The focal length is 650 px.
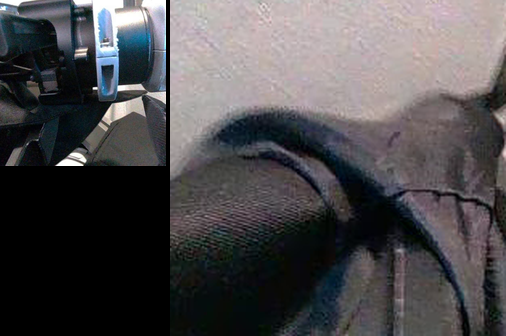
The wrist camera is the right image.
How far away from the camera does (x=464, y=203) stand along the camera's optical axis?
0.091m

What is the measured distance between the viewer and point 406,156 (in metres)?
0.097

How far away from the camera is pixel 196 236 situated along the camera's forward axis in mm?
83

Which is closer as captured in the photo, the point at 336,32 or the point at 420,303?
the point at 420,303

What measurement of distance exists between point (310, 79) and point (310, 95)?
0.016 m

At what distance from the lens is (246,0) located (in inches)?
17.98

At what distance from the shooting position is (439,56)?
58.2cm

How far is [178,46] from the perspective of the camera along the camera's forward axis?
0.449 metres

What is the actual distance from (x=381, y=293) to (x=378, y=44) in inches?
18.90

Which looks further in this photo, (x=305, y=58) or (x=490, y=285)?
(x=305, y=58)

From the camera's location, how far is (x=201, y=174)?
0.093 m

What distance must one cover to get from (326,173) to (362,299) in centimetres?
2.2

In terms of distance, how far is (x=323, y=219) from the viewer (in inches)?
3.58

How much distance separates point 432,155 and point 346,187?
1.5cm

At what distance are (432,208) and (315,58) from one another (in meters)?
0.446

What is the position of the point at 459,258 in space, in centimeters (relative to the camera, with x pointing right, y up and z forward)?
(1.5, -1.1, 8.1)

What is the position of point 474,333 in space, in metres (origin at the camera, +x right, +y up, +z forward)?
(0.016, -0.019, 0.075)

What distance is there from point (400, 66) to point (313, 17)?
0.356 feet

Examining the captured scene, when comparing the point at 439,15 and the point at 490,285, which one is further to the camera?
the point at 439,15

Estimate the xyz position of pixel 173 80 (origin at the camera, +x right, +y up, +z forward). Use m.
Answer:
(-0.115, 0.062, 0.466)

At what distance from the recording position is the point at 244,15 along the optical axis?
0.464 m
